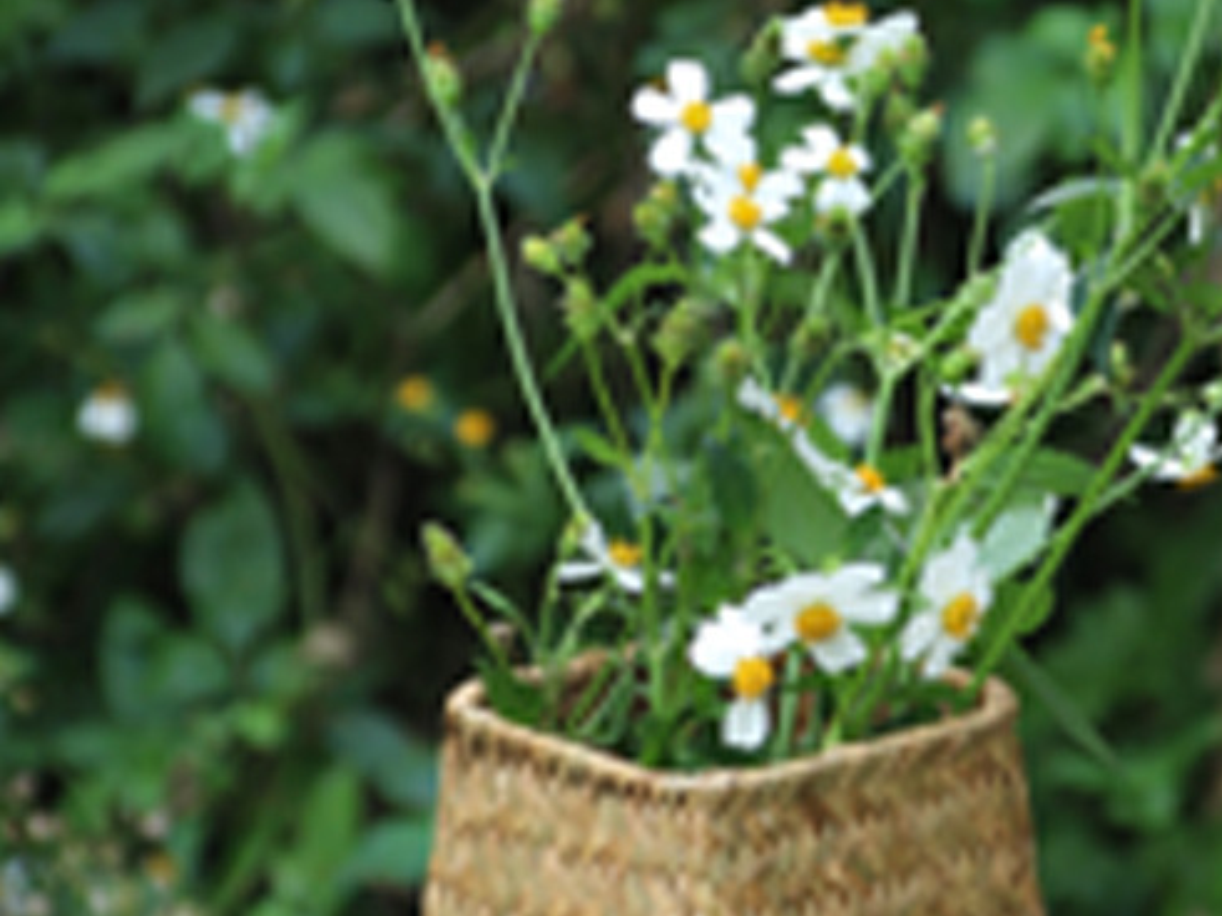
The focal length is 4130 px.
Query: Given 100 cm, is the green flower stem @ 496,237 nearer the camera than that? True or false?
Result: True.
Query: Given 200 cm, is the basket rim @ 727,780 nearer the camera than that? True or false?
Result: True.
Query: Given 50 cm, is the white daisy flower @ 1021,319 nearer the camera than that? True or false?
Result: False.
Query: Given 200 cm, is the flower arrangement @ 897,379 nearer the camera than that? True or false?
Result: True.
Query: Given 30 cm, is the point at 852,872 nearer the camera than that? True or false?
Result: False.
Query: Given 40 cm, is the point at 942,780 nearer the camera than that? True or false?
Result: False.
